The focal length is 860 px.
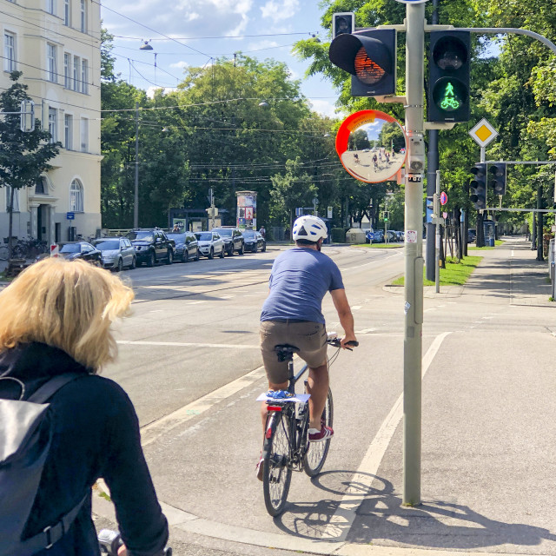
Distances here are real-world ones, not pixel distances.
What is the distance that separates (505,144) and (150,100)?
49.6 m

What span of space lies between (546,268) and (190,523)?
38222mm

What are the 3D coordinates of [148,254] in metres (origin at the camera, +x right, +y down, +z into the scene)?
(-6.02, -1.11, 39.94)

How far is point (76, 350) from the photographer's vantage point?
2.09 m

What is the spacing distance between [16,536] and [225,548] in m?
2.84

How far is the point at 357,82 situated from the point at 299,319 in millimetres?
1549

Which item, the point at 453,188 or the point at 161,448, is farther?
the point at 453,188

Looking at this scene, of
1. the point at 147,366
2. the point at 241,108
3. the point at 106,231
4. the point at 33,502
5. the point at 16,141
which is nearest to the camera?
the point at 33,502

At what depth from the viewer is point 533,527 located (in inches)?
195

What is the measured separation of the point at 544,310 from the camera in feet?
68.7

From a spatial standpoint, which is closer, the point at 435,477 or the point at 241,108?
the point at 435,477

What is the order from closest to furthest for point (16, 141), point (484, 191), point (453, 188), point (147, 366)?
point (147, 366) → point (484, 191) → point (16, 141) → point (453, 188)

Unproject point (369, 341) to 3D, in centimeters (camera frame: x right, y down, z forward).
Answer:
(149, 104, 1400)

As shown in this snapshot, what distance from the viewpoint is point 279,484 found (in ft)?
16.8

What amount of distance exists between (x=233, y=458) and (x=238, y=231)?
160 ft

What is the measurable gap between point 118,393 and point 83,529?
13.2 inches

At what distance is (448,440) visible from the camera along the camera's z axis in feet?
23.3

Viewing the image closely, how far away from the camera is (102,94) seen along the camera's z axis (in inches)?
2608

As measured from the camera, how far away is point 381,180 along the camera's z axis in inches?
232

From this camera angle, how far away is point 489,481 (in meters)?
5.89

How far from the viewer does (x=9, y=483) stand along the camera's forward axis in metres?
1.89

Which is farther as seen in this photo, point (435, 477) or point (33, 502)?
point (435, 477)

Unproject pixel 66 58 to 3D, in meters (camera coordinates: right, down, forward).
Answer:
(-11.66, -12.09, 47.50)
